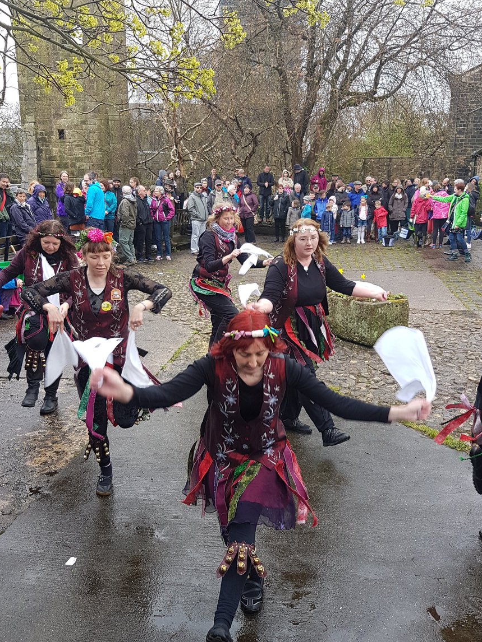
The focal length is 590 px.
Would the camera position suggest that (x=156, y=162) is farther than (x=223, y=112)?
Yes

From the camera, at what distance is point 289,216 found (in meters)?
16.4

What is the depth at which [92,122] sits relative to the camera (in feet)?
71.7

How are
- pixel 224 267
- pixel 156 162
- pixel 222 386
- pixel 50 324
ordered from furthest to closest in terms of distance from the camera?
pixel 156 162 → pixel 224 267 → pixel 50 324 → pixel 222 386

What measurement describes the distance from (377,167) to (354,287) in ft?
57.3

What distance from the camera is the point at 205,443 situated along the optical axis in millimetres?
3211

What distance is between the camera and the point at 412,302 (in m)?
9.90

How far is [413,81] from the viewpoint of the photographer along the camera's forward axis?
1786cm

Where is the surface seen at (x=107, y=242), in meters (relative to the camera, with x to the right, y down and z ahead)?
(-0.95, -0.56, 4.16)

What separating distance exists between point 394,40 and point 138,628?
18060mm

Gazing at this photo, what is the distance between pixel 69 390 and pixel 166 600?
352 centimetres

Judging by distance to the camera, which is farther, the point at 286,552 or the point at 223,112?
the point at 223,112

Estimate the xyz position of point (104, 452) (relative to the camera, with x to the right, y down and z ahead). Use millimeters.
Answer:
(-984, 949, 4218)

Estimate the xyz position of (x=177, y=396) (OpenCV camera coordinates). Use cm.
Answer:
(-32, 38, 292)

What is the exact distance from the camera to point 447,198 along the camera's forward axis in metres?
14.5

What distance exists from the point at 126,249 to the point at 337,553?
1110 cm

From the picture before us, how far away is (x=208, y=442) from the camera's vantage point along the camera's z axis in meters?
3.15

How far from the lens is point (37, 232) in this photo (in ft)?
17.1

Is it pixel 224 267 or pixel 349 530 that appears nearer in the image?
pixel 349 530

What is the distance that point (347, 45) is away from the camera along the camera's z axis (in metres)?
17.1

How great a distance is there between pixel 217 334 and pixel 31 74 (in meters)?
18.8

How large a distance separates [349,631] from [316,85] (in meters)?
17.2

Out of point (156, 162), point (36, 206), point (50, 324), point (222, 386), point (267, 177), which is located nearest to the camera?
point (222, 386)
